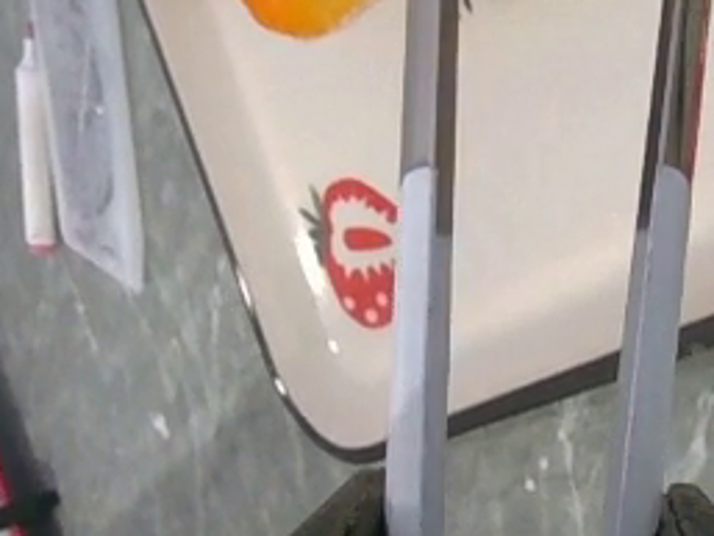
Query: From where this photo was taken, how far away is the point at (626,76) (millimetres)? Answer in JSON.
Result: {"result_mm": 268}
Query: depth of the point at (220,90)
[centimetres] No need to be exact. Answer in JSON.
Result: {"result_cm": 42}
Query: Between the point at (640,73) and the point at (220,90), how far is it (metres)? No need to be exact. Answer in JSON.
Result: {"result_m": 0.19}
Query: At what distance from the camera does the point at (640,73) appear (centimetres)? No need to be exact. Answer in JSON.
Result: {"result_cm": 26}
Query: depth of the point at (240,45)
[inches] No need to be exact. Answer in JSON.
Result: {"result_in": 16}
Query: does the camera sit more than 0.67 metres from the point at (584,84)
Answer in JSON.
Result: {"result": false}
